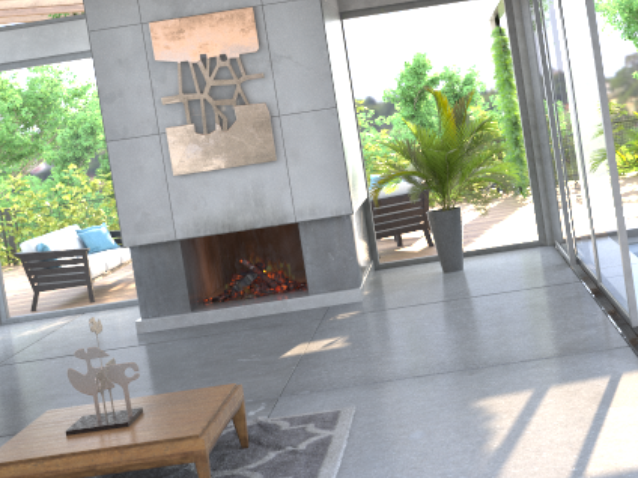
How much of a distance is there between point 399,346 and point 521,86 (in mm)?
5046

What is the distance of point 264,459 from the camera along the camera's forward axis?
22.0 ft

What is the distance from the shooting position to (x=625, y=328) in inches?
335

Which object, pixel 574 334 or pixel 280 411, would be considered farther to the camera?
pixel 574 334

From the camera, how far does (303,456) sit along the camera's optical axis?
21.8 ft

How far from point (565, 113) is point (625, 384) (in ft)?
14.7

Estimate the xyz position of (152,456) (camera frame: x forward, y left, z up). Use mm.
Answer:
(5944, 720, -946)

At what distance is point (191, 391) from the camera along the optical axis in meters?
6.95

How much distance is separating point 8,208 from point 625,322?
759cm

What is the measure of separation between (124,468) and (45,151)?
8531mm

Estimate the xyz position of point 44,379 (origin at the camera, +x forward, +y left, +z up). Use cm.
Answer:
(1029, 206, -105)

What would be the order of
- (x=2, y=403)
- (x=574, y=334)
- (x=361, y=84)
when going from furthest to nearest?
(x=361, y=84), (x=2, y=403), (x=574, y=334)

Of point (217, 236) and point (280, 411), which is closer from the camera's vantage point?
point (280, 411)

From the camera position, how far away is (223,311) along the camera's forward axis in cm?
1185

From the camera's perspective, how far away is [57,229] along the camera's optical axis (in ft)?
46.3

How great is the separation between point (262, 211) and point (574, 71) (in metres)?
3.22

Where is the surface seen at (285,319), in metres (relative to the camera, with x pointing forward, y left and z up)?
(11.38, 0.28, -0.68)

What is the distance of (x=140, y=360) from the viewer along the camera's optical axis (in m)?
10.5

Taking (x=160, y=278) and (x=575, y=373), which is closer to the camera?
(x=575, y=373)

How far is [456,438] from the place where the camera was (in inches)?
257

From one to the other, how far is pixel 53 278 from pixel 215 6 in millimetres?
4019

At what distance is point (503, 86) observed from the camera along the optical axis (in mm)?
13537

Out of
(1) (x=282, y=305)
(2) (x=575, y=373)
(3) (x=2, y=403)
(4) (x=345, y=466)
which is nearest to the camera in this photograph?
(4) (x=345, y=466)
